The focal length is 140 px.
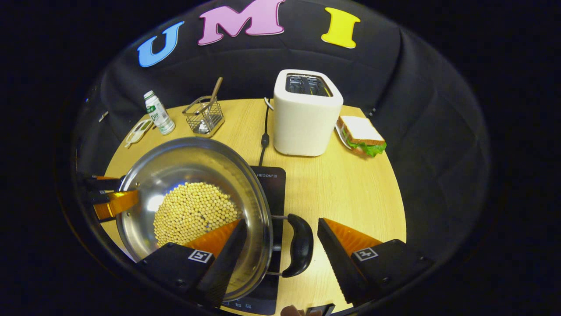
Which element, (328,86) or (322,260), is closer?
(322,260)

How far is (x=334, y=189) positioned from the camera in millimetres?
266

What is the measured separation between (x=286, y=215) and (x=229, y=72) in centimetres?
65.4

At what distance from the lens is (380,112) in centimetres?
61.2

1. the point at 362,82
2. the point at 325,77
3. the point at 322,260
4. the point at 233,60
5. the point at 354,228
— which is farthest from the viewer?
the point at 362,82

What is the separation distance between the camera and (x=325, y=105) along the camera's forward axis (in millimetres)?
191

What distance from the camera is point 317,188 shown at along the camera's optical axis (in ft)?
0.882

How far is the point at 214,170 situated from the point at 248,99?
0.425 metres

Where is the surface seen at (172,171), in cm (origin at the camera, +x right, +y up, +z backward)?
(-19.7, -2.0, -19.9)

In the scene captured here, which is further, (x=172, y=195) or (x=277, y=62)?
(x=277, y=62)

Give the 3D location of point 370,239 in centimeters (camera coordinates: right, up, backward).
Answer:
(7.1, -7.0, -7.9)

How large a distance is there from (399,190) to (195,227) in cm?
43.4

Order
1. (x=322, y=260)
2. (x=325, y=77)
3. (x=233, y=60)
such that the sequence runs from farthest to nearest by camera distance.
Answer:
(x=233, y=60) → (x=325, y=77) → (x=322, y=260)

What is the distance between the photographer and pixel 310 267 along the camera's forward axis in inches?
6.74

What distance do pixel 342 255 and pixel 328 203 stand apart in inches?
7.37

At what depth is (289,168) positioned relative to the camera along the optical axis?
0.985ft

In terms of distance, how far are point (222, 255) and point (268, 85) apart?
0.675m

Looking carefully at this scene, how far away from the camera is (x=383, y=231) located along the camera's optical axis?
0.652 feet

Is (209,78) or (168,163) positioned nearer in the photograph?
(168,163)

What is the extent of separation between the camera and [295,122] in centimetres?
22.8

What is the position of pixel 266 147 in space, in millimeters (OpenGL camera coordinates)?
(-36, 40, -343)

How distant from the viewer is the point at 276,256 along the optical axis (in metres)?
0.160

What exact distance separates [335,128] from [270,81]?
0.399 meters
